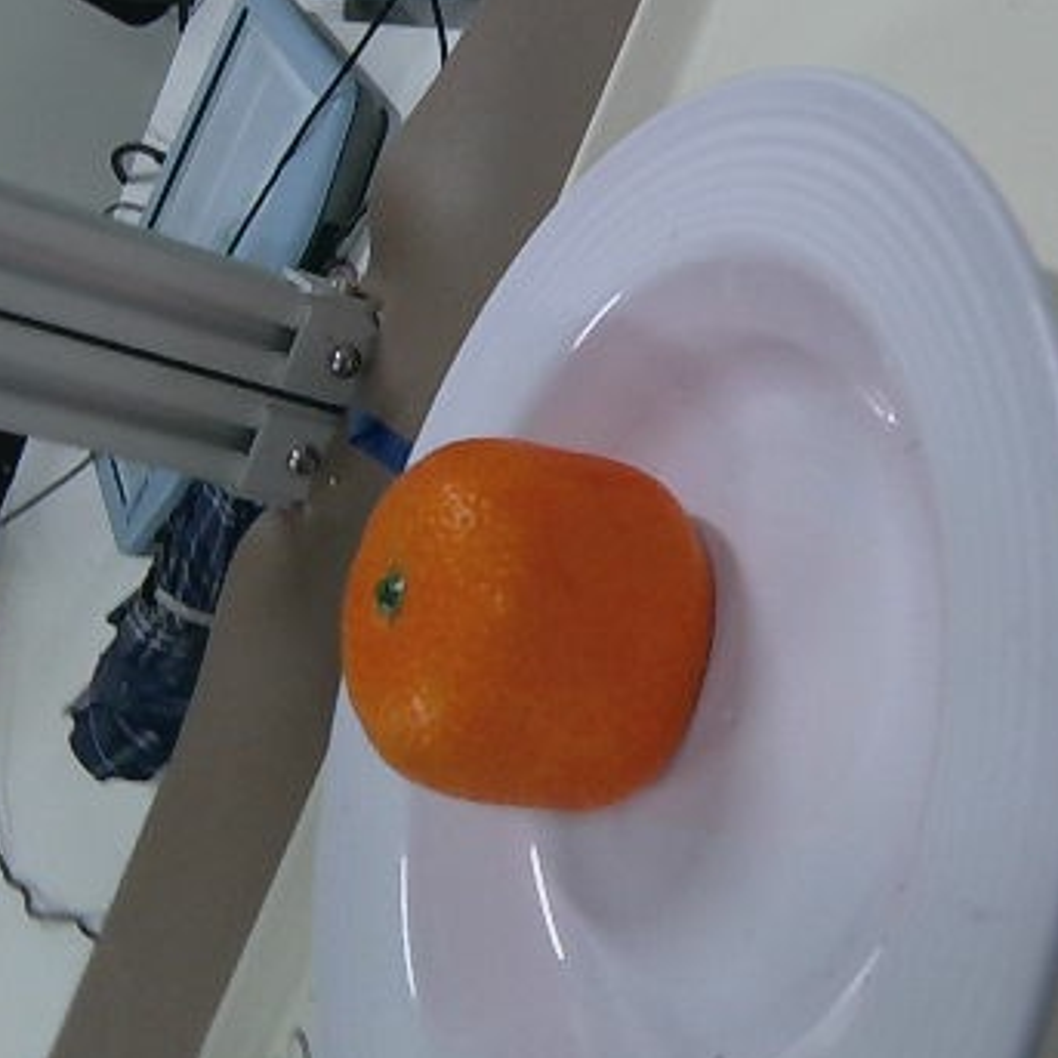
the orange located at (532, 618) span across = 64 millimeters
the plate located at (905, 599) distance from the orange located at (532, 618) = 60 millimeters
